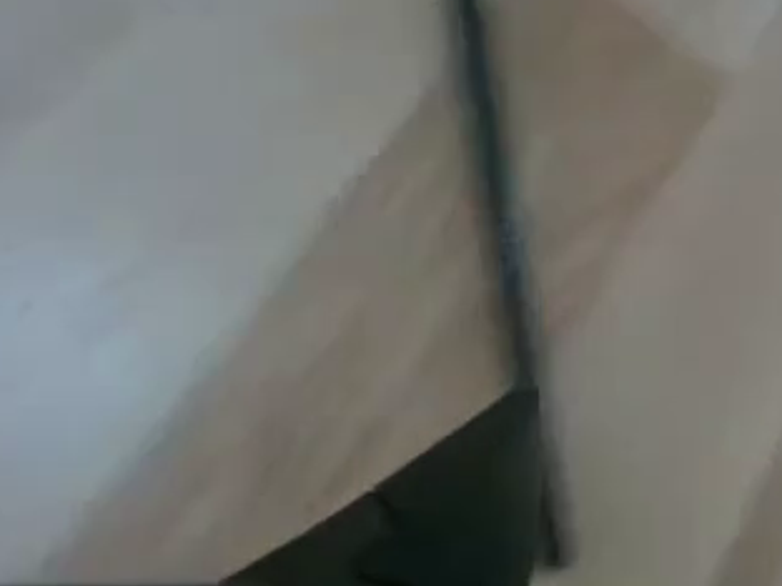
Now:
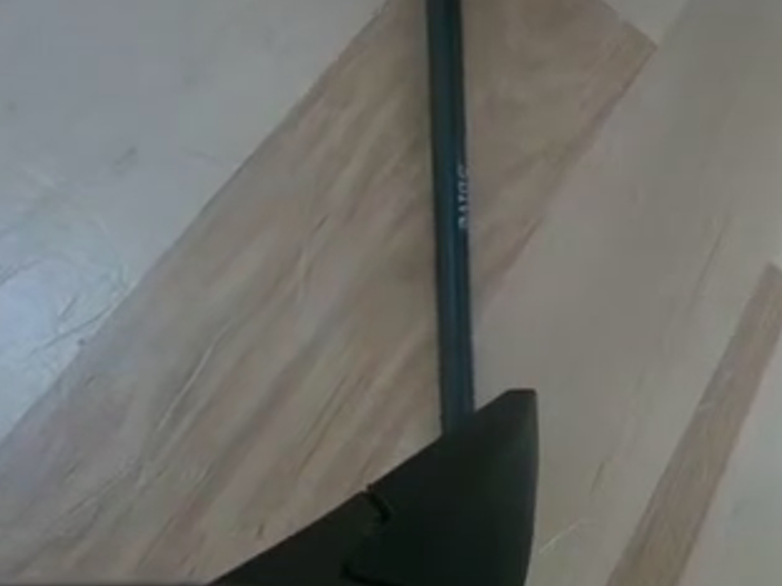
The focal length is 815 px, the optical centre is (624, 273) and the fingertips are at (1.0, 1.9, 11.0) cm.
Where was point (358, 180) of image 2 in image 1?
[438, 230]
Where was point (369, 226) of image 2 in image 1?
[451, 272]
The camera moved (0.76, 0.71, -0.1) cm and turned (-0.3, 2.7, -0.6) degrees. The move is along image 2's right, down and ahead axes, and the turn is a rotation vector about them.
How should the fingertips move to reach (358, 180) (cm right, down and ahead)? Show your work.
Same point in image 1: (438, 230)
Lens distortion: small
Without the rotation = (438, 230) rotated by (0.3, -2.7, 0.6) degrees = (398, 223)
Parallax in y = 223 − 180 = 43 px
Pixels from centre = 223 − 273 = -50 px
Depth = (focal length × move down − pixels from centre × move ahead) / parallax = (815 × 0.71 − (-50) × (-0.1)) / 43 = (578.65 − 5) / 43 = 573.65 / 43 = 13.3 cm
Right of the camera = (x − centre x) × depth / focal length = (358 − 624) × 13.3 / 815 = -4.3 cm
Down from the camera = (y − centre y) × depth / focal length = (180 − 273) × 13.3 / 815 = -1.5 cm
Offset = (right, down, depth) − fingertips = (-4.3, -1.5, 13.3) − (1.0, 1.9, 11.0) = (-5.3, -3.4, 2.3) cm
Between the fingers? no
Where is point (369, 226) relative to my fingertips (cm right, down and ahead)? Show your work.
Same point in image 1: (451, 272)
Lens distortion: small
Without the rotation = (451, 272) rotated by (0.3, -2.7, 0.6) degrees = (410, 266)
Parallax in x = 410 − 369 = 41 px
Pixels from centre = 410 − 624 = -214 px
Depth = (focal length × move right − pixels from centre × move ahead) / parallax = (815 × 0.76 − (-214) × (-0.1)) / 41 = (619.4 − 21.4) / 41 = 598 / 41 = 14.6 cm
Right of the camera = (x − centre x) × depth / focal length = (369 − 624) × 14.6 / 815 = -4.6 cm
Down from the camera = (y − centre y) × depth / focal length = (226 − 273) × 14.6 / 815 = -0.8 cm
Offset = (right, down, depth) − fingertips = (-4.6, -0.8, 14.6) − (1.0, 1.9, 11.0) = (-5.6, -2.7, 3.6) cm
Between the fingers? no
